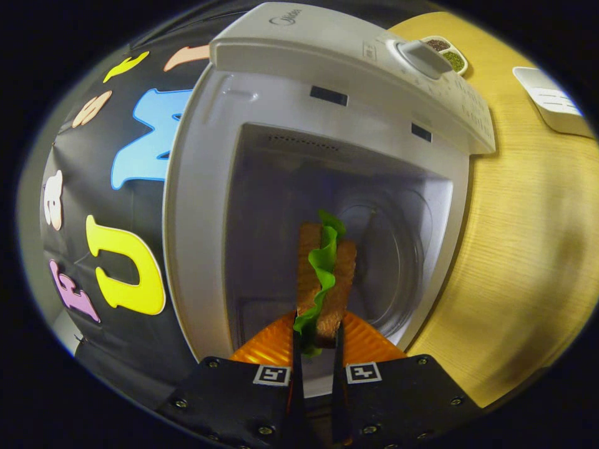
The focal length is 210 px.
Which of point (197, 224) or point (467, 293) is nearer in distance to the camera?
point (197, 224)

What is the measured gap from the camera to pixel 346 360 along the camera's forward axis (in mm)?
71

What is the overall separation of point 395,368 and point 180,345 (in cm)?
66.3

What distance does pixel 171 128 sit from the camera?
15.24 inches

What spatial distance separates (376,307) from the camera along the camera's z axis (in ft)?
0.689

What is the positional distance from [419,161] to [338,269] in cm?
10.3

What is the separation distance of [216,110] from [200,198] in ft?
0.165

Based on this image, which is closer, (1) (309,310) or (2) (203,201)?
(2) (203,201)

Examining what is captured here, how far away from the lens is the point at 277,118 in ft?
0.282

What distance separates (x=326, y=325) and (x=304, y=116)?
0.136 metres

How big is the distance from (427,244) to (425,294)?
0.191ft

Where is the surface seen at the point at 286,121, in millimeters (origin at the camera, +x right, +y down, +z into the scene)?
(-7, -59, 88)

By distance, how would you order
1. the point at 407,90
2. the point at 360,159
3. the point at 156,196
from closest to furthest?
the point at 407,90 → the point at 360,159 → the point at 156,196

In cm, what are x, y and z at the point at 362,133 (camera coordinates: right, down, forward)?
(3.6, -6.0, 10.0)

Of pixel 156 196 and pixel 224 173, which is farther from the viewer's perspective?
pixel 156 196

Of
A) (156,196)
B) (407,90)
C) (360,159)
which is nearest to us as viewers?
(407,90)

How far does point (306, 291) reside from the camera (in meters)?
0.116

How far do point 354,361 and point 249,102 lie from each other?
15.0 cm

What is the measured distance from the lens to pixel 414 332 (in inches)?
6.87

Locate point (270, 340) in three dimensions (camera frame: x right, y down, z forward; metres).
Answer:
(-0.017, 0.073, 0.093)

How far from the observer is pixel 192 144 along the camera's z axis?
78 millimetres

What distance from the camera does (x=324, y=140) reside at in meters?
0.102

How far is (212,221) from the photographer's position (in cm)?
9.1
